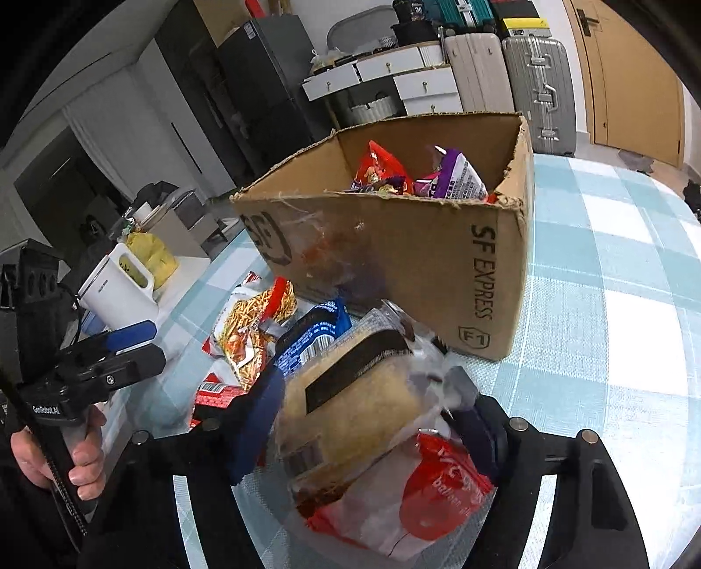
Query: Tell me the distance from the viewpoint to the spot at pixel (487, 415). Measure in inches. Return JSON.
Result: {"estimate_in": 3.0}
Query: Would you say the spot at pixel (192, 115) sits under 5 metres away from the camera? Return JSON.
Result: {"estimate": true}
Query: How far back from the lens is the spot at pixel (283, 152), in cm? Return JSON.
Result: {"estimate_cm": 207.8}
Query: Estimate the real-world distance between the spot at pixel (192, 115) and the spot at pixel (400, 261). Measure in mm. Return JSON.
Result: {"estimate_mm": 3296}
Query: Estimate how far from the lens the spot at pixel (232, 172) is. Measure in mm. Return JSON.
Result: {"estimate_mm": 2519}
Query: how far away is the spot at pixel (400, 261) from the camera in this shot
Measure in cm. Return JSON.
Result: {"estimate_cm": 12.7}
